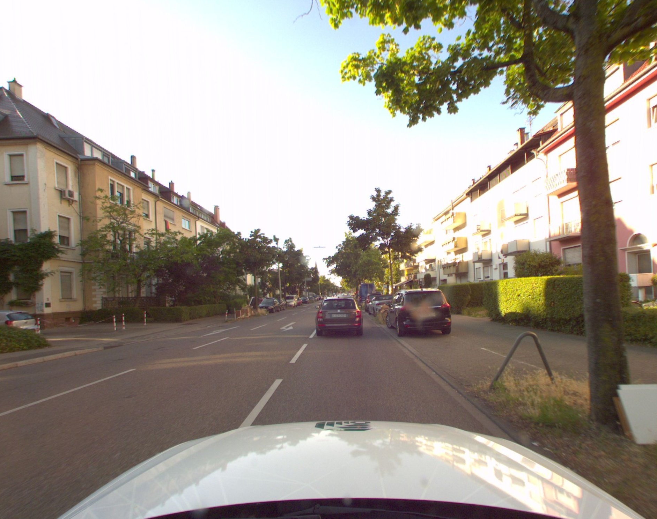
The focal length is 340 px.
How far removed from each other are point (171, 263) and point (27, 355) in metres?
15.8

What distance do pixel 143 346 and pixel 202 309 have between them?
15.0 meters

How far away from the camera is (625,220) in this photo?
1663 cm

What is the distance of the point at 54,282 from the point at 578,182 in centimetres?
2824

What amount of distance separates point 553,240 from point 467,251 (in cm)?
1711

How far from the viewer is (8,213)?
73.4 ft

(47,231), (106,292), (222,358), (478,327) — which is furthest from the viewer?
(106,292)

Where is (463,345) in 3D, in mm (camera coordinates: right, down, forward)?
(3739, 2342, 9073)

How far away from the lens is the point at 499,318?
1376 centimetres

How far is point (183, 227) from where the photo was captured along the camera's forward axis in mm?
41523

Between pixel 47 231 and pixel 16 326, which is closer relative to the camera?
pixel 16 326

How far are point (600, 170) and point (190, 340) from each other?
1301cm

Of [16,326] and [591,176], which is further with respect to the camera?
[16,326]

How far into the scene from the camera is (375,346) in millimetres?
9574

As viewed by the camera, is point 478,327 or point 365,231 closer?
point 478,327

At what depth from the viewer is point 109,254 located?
26.1m

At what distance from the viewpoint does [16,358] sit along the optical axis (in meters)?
10.3

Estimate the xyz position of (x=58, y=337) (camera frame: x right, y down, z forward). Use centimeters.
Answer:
(-1344, 387, 1701)

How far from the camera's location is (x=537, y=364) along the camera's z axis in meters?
6.13

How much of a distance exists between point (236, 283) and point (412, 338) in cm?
2524

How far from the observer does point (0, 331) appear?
12328 millimetres

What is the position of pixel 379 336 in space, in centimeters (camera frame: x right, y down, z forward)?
(185, 272, 1178)

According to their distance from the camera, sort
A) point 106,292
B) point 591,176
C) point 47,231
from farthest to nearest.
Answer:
point 106,292
point 47,231
point 591,176
